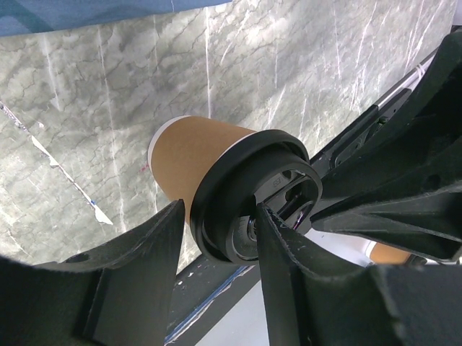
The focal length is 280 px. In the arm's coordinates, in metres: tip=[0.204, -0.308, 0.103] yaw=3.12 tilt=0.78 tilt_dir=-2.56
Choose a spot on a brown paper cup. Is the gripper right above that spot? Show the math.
Brown paper cup: pixel (188, 143)
Spot straight below the gripper: (218, 208)
Error right in the image ~ 0.009 m (as if seen from straight overhead; perspective puts the point's pixel left of the landing spot)
Error up in the image ~ 0.021 m
Image right, in the arm's axes = (cos(yaw), sin(yaw)) = (cos(3.12), sin(3.12)) = (-1.000, 0.022)
Image up, in the arm's axes = (-sin(yaw), cos(yaw)) = (-0.022, -1.000)
Move = error right * image right + error up * image up = 0.009 * (-1.000, 0.022) + 0.021 * (-0.022, -1.000) = (-0.009, -0.021) m
Target = tip + move = (0.204, -0.308) + (-0.009, -0.021) = (0.195, -0.329) m
Length of the move = sqrt((-0.009)**2 + (-0.021)**2) = 0.023 m
Lined up (within 0.02 m)? 0.023 >= 0.02, so no
